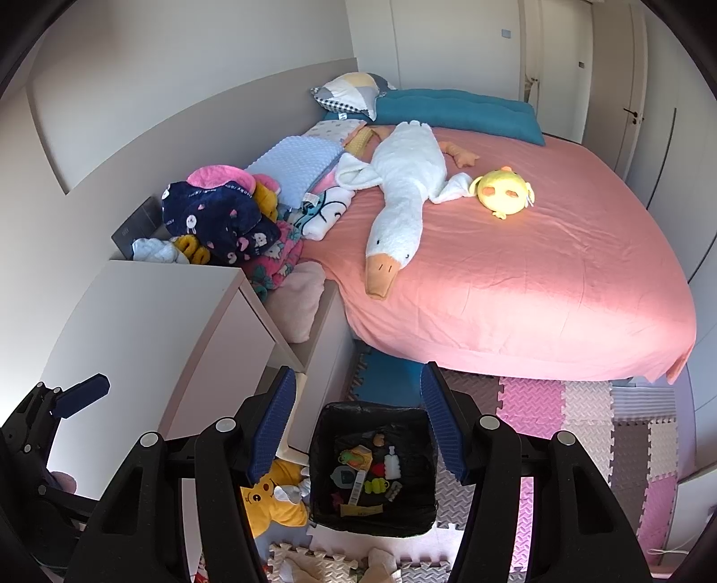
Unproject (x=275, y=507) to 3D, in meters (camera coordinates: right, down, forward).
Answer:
(-0.265, 0.662, 0.674)

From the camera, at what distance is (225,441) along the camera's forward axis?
7.2cm

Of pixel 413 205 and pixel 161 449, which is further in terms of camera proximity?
pixel 413 205

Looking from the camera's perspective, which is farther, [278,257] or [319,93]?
[319,93]

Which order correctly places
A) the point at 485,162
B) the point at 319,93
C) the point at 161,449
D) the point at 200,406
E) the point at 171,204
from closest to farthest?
the point at 161,449 → the point at 200,406 → the point at 171,204 → the point at 485,162 → the point at 319,93

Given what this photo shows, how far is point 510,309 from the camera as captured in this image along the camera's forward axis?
0.66 metres

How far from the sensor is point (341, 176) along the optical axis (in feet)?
2.84

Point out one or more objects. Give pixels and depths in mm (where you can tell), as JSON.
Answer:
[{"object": "bed", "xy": [538, 278], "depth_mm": 633}, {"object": "trash bin", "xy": [321, 453], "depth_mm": 698}, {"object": "foam floor mat", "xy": [583, 417]}, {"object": "white bedside cabinet", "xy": [148, 323], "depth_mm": 316}]

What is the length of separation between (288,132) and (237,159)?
0.43 m

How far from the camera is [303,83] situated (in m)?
1.17

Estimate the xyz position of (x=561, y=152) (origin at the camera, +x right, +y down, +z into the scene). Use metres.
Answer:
(1.241, -0.909, 1.149)

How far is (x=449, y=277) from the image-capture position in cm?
68.0

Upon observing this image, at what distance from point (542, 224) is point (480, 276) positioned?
14.68 inches

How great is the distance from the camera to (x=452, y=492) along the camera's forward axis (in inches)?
27.35

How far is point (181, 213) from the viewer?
0.56m

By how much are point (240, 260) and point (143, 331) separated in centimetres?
31.2

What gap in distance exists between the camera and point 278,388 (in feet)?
0.34

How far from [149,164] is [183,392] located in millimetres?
673
